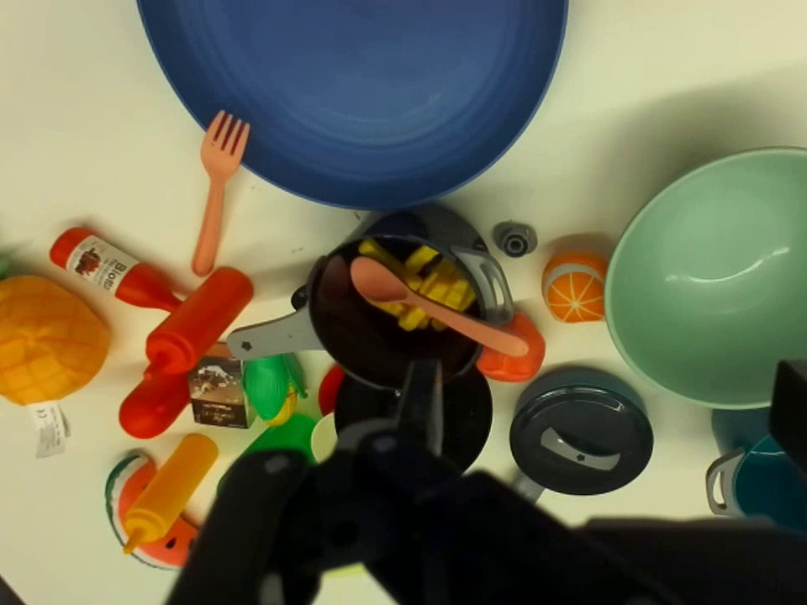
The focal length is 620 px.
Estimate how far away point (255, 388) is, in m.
0.48
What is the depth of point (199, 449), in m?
0.55
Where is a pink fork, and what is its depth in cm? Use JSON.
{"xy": [214, 186], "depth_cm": 41.4}
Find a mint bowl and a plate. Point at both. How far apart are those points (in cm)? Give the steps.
Mint bowl: pixel (759, 278), depth ≈ 42.1 cm
Plate: pixel (366, 76), depth ≈ 39.6 cm
Offset across the image ≈ 29.3 cm
Depth offset = 42.1 − 39.6 = 2.5 cm
Distance = √(offset across the image² + depth offset²) = √(29.3² + 2.5²) = 29.4 cm
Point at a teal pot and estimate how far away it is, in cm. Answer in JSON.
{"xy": [786, 486], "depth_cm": 48.3}
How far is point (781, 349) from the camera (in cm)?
40.4
